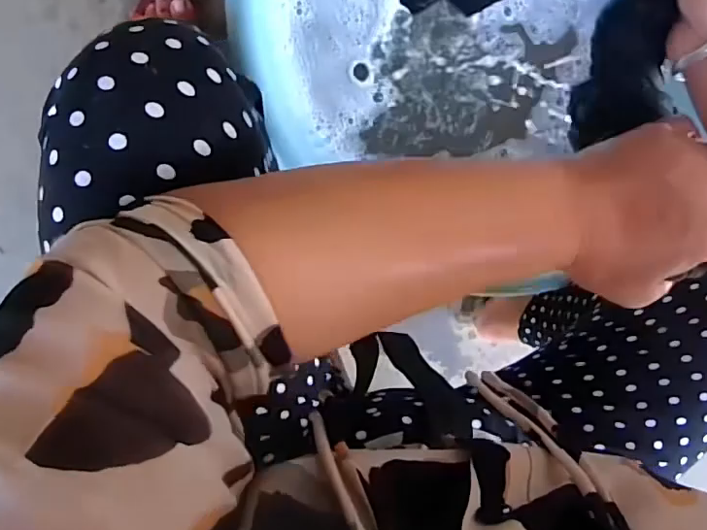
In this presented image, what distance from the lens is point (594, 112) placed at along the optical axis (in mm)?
319

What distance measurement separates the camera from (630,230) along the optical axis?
245mm

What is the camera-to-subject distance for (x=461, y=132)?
65.6 centimetres

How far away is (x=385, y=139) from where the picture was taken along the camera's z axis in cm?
63.7

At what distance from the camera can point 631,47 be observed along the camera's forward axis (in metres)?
0.29

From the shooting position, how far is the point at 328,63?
0.60m

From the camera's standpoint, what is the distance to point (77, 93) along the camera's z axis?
224 mm

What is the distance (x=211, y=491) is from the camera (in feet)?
0.55
